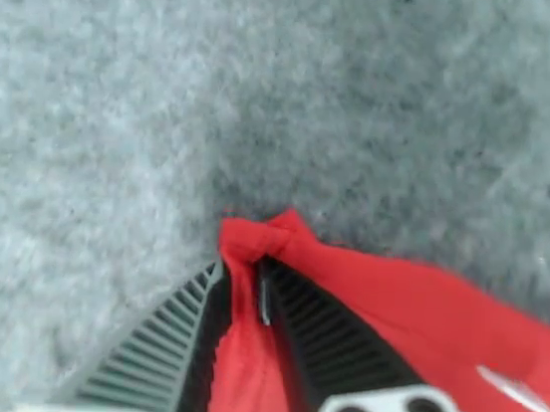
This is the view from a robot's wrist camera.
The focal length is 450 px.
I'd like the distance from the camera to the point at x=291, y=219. 4.8 inches
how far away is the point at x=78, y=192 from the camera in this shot 4.6 inches
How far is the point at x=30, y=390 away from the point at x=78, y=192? 2.5 inches
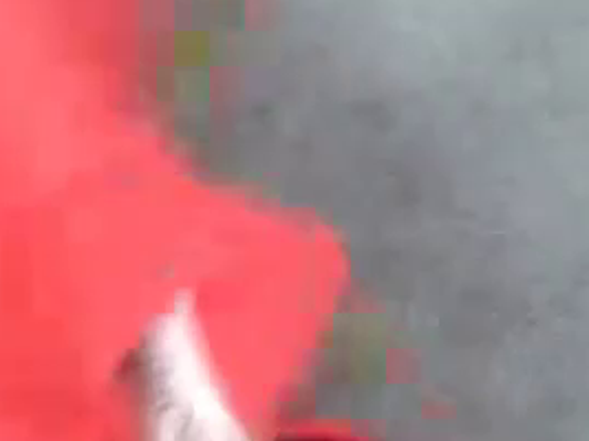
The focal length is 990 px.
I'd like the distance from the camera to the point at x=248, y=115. 9.6 inches
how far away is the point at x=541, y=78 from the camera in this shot 10.5 inches
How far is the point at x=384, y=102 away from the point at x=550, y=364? 3.1 inches
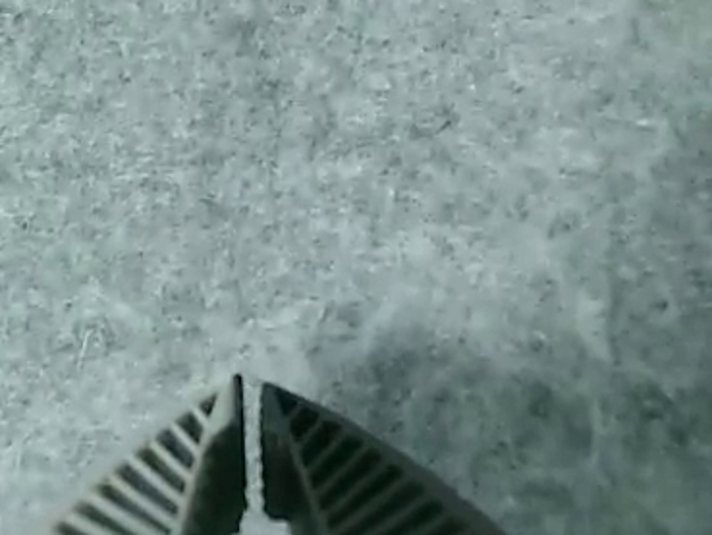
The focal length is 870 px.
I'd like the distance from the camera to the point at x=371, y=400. 6.2 inches
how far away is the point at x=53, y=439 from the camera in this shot 6.5 inches
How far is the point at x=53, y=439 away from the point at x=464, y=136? 3.8 inches
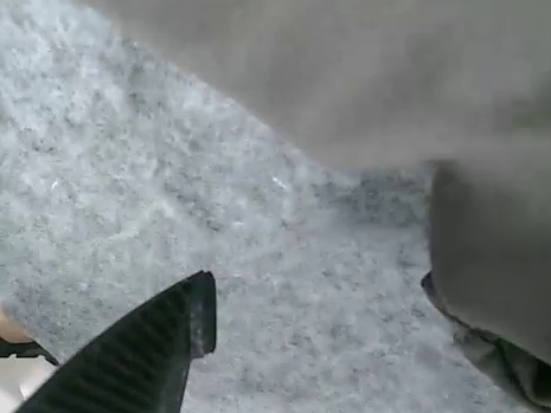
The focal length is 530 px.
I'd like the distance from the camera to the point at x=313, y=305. 6.6 inches
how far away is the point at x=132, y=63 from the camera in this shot 5.3 inches
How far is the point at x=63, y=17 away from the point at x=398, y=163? 3.5 inches
